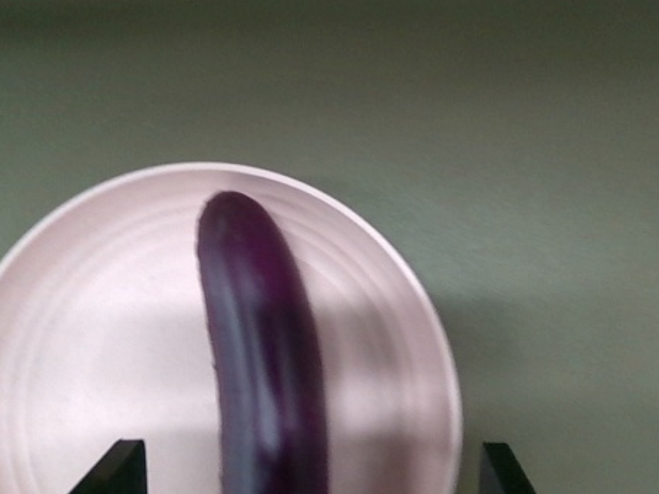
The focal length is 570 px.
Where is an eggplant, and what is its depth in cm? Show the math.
Position in the image: (261, 320)
Edge pixels: (219, 390), (322, 383)
Span in pixels = √((322 − 219)² + (390 − 383)²) = 103 px
Real span ≈ 3.4 cm
Depth = focal length × real span / span in pixels = 570 × 3.4 / 103 = 18.8 cm
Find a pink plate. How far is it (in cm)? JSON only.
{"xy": [82, 349], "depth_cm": 23.7}
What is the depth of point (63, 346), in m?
0.237
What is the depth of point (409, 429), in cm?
22.4
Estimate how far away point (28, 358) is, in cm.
23.3
